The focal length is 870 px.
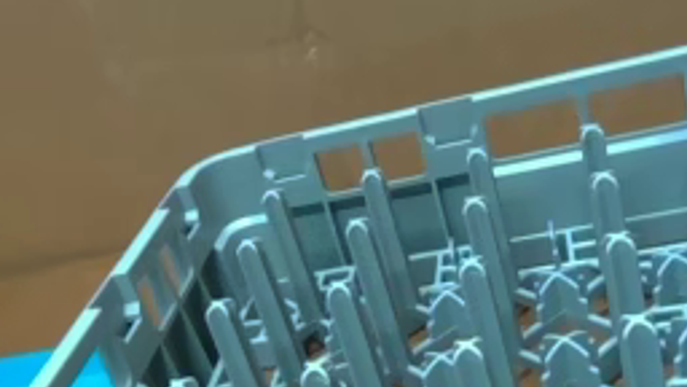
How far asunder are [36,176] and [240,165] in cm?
26.8

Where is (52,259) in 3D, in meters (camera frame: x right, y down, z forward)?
(-0.246, 0.056, 0.721)

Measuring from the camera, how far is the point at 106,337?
365 millimetres

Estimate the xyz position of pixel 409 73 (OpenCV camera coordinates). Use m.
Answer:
(0.044, -0.080, 0.600)

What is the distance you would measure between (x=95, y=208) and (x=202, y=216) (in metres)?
0.240

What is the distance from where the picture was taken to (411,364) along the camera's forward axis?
42.3cm

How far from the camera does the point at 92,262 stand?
2.309ft

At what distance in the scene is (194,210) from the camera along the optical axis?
0.476m

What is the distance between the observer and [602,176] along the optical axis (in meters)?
0.415

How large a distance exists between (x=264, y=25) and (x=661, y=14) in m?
0.256

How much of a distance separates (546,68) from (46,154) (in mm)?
381

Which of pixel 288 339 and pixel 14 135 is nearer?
pixel 288 339

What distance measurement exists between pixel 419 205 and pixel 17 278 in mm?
397

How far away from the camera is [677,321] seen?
38.1 cm

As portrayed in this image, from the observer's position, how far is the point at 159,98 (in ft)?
2.097

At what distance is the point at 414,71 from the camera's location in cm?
59.9

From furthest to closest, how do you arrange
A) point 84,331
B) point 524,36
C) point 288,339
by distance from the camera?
point 524,36 > point 288,339 > point 84,331

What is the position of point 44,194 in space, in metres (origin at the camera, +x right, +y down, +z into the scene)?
(-0.242, 0.001, 0.694)

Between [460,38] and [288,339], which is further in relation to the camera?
[460,38]

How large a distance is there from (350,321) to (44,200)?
1.404 ft

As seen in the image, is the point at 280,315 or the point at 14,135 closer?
the point at 280,315

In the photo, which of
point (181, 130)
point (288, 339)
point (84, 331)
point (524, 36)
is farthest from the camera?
point (181, 130)

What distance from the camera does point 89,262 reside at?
0.705 m
